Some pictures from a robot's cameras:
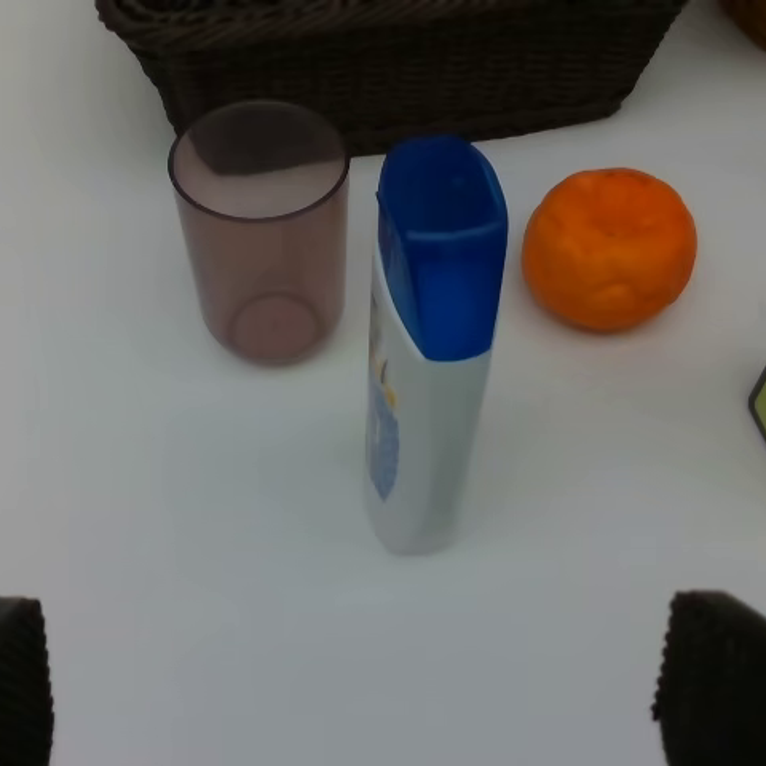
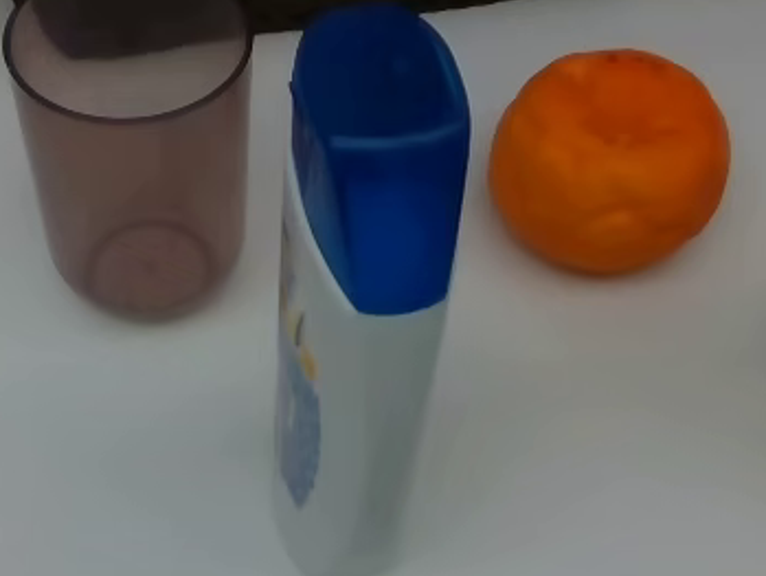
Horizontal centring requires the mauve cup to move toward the right.
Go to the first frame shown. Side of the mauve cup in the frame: left.
